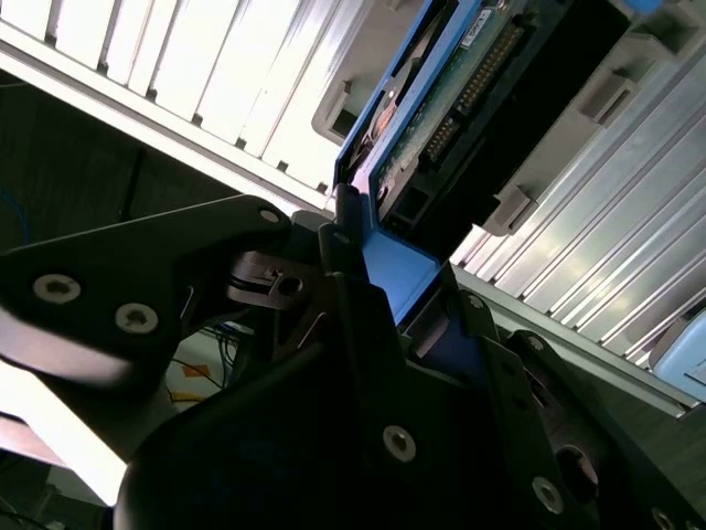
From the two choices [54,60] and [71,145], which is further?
[71,145]

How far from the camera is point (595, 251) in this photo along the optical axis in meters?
0.42

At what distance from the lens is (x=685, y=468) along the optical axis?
77.57 inches

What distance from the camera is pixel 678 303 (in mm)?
457

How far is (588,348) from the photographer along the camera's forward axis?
0.49m

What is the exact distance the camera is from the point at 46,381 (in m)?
0.07

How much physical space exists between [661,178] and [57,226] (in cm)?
153.1

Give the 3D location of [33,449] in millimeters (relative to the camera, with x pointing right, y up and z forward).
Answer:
(-58, -34, 78)

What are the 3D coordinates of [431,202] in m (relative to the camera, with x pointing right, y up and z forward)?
(0.023, 0.017, 0.126)

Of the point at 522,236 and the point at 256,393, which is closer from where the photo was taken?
the point at 256,393

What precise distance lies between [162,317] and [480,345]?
0.07 metres

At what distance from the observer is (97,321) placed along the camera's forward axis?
0.07 m

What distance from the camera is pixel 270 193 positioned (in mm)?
397

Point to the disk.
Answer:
(463, 99)

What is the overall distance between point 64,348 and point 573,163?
40.7 centimetres

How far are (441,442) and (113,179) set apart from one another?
141.1 centimetres

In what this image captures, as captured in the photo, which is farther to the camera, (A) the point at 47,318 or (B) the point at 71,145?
(B) the point at 71,145

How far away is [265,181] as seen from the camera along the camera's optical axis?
39.5 centimetres
